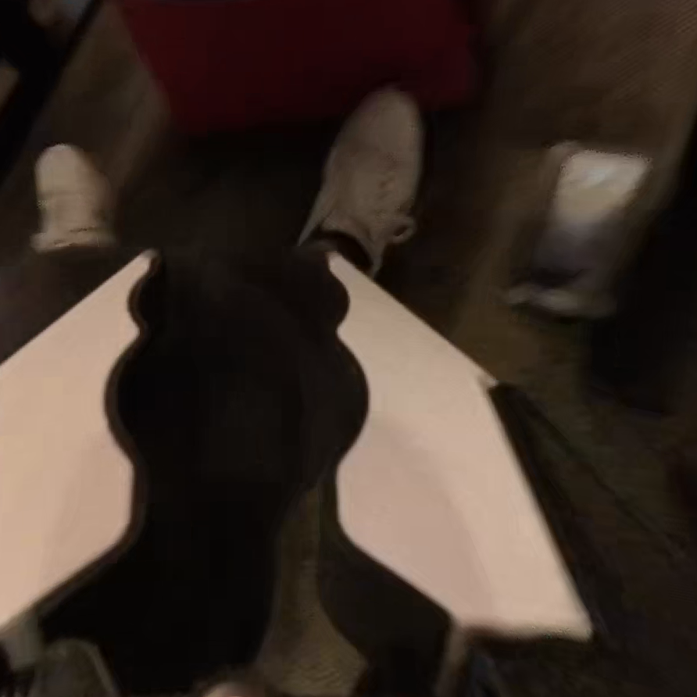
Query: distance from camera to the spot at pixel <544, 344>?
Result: It's roughly 0.705 m from the lens.
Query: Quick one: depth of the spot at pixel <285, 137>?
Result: Depth: 0.879 m.
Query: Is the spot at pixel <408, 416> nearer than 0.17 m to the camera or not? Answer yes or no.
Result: yes
